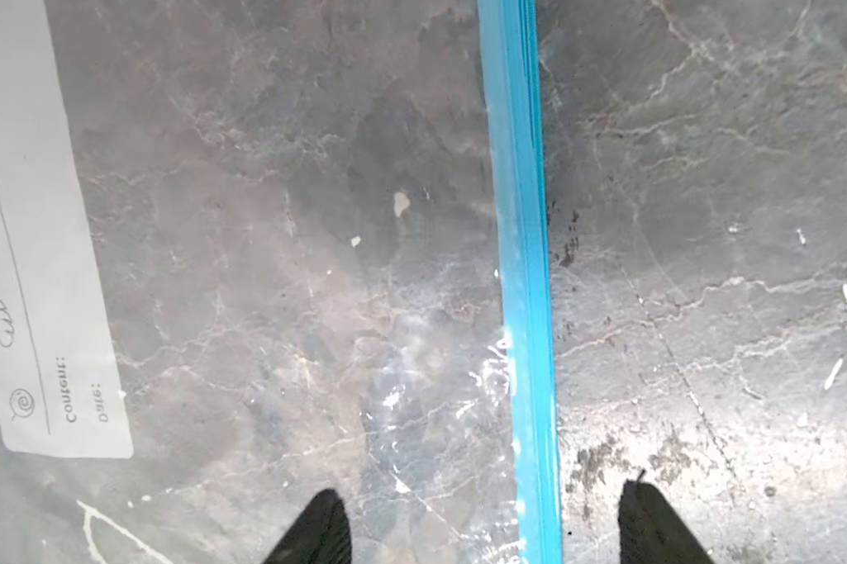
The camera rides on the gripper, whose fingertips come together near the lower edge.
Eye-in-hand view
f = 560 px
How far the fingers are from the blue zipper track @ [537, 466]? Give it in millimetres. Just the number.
54
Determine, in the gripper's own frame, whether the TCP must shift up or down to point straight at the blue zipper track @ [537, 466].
down
